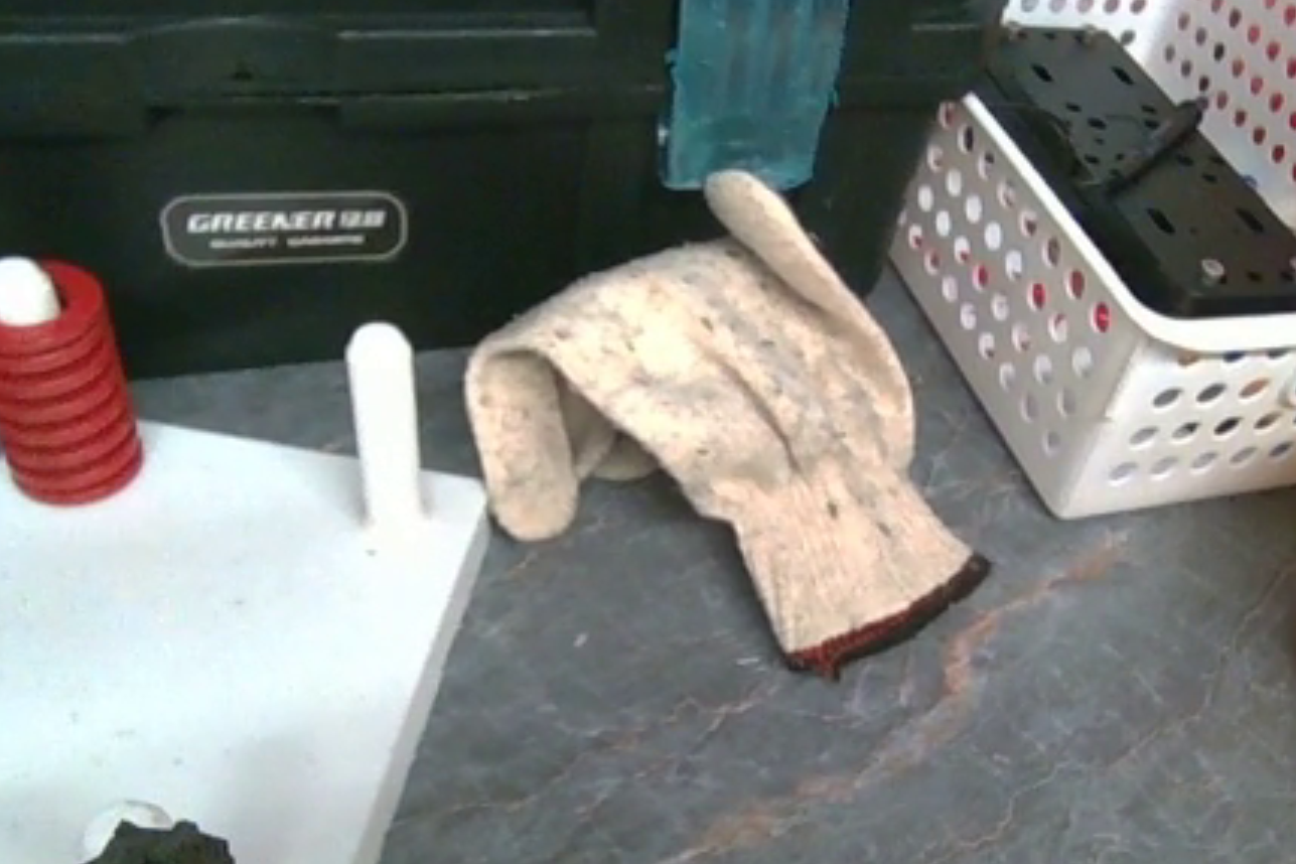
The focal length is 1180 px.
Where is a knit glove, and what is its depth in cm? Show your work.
Pixel: (735, 436)
Endpoints: (584, 279), (856, 657)
Span in pixels = √((856 - 584)² + (657 - 279)²) = 466 px
True span ≈ 12.2 cm
Distance = focal length × true span / span in pixels = 1180 × 12.2 / 466 = 30.9 cm
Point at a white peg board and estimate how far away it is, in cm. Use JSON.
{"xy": [161, 666], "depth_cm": 26.7}
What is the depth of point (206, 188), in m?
0.299
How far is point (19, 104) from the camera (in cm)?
26.6
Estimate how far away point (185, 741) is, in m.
0.255
